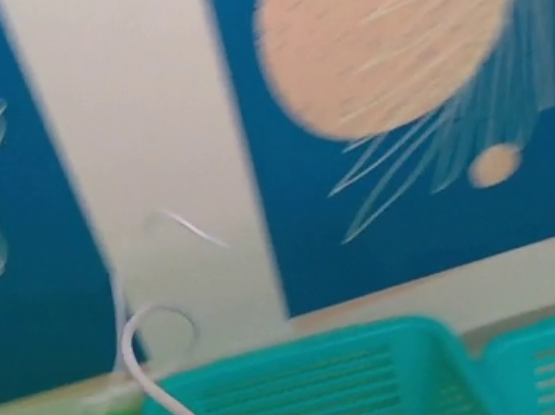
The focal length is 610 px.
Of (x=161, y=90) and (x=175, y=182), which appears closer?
(x=161, y=90)

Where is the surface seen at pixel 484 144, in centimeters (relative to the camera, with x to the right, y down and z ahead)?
(15.7, -4.8, 48.6)

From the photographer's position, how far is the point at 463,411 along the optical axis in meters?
0.463

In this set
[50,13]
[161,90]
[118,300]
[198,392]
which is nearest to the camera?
[50,13]

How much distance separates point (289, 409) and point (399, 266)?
0.156 metres

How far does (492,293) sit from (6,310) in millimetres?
416

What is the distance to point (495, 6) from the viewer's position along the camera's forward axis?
0.438m

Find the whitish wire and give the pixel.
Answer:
(132, 361)

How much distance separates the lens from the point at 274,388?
51.6cm

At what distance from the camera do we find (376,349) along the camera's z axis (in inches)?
20.39

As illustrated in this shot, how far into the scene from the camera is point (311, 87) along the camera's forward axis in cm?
43.3

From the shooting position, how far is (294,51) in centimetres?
41.9

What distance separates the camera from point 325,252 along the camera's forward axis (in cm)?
49.7

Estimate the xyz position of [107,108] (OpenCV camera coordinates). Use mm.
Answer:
(-115, -66, 404)

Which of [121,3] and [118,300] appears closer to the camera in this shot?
[121,3]

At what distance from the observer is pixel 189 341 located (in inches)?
19.96

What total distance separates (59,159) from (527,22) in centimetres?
34.0

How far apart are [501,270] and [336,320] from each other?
0.497ft
